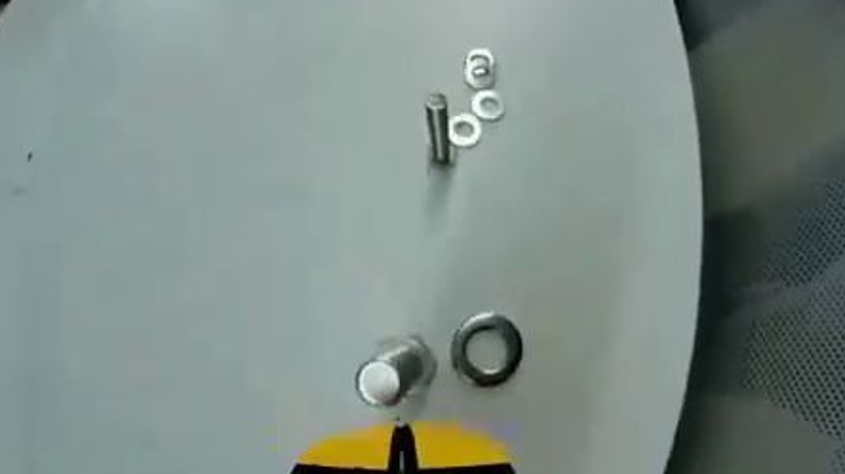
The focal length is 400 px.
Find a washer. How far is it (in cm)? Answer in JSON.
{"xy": [493, 322], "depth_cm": 20.5}
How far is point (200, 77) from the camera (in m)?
0.27
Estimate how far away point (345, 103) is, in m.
0.24
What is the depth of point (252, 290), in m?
0.23
